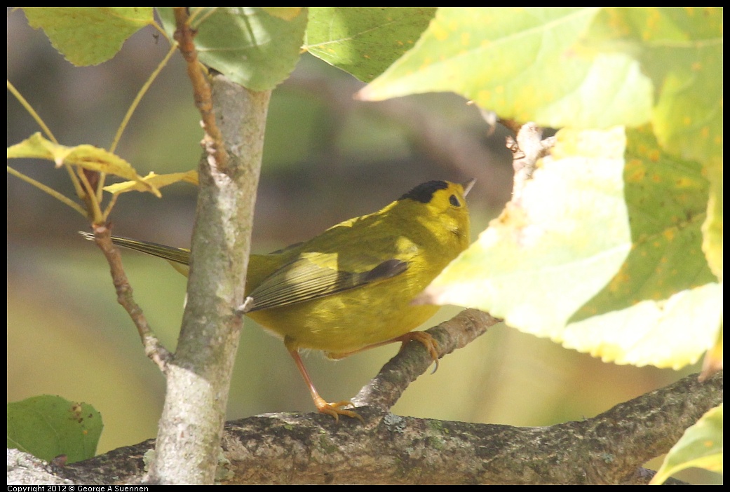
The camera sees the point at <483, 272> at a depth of 7.7 in.
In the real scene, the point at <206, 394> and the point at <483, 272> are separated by 2.8 in, point to point.
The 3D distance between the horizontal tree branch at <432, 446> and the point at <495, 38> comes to 5.4 in.
